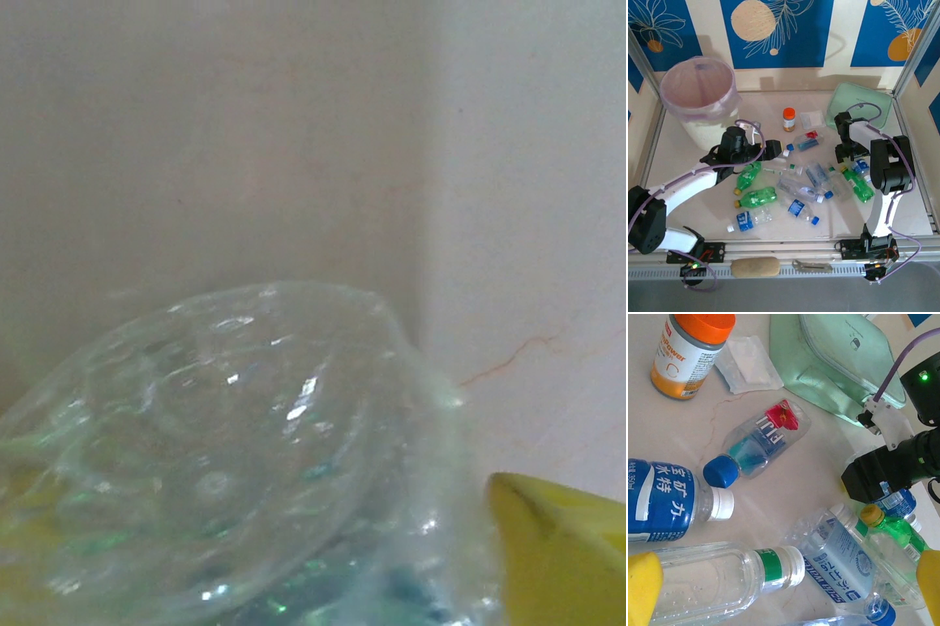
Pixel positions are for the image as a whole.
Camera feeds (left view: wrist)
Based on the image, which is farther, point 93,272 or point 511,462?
point 511,462

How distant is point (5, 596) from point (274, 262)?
0.07m

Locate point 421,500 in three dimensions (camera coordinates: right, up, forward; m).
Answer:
(0.024, -0.042, 0.117)

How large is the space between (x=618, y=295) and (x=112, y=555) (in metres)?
0.12

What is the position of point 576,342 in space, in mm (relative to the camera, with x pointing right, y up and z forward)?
(63, -7, 127)

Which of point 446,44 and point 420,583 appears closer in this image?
point 446,44

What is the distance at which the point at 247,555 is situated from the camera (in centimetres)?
9.0

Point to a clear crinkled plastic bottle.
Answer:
[212,431]

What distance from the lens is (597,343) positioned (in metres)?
0.13

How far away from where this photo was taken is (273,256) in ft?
0.29

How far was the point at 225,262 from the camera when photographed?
8.5 centimetres

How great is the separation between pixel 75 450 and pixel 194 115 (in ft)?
0.18

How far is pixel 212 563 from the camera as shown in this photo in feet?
0.29

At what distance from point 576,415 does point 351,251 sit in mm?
85

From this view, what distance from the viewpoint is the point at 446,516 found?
122mm

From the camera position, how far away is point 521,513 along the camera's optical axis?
8.6cm

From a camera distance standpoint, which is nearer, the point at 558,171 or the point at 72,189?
the point at 72,189

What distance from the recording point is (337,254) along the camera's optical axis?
93mm
